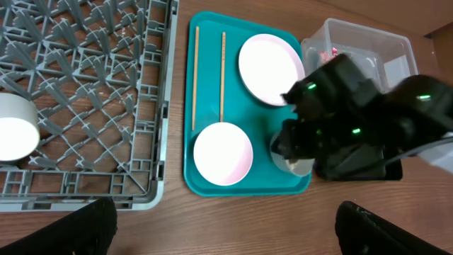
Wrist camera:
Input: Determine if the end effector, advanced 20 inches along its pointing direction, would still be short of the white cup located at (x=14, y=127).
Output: No
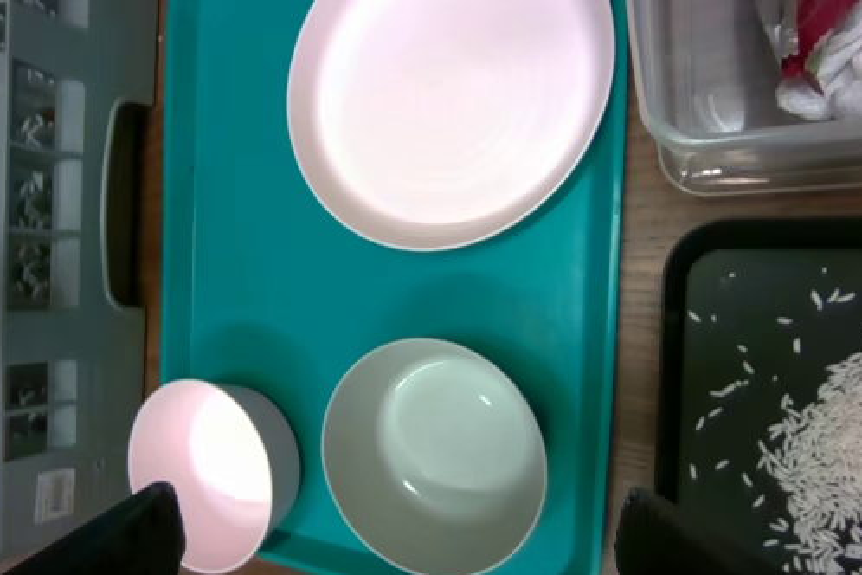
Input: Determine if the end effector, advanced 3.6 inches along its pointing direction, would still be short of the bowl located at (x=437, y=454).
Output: Yes
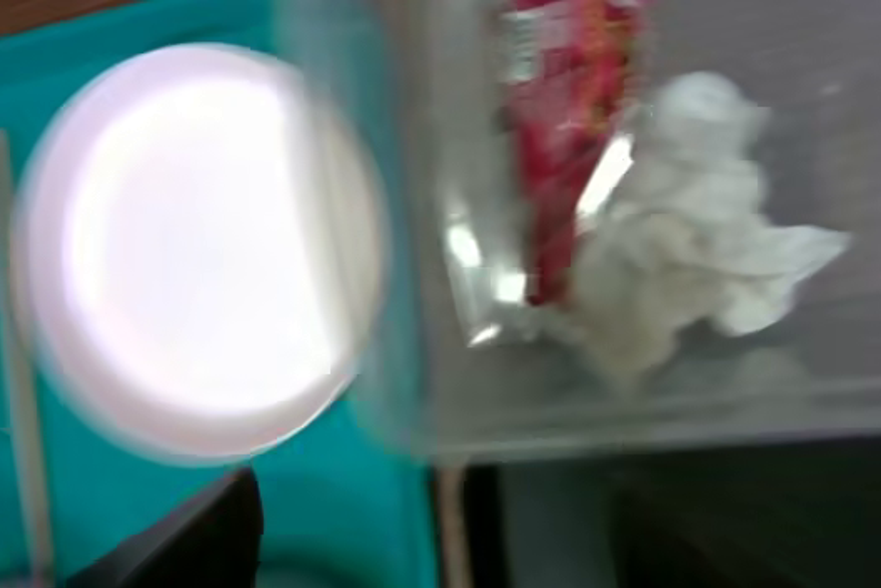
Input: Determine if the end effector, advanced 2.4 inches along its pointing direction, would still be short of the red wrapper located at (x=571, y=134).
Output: Yes
